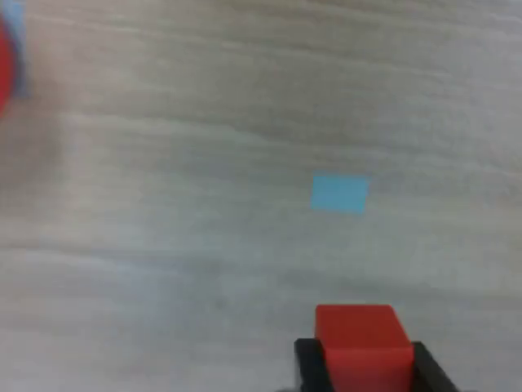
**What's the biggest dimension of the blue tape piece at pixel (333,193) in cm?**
It measures roughly 2.7 centimeters.

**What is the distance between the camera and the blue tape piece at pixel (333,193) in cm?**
25.1 centimeters, roughly.

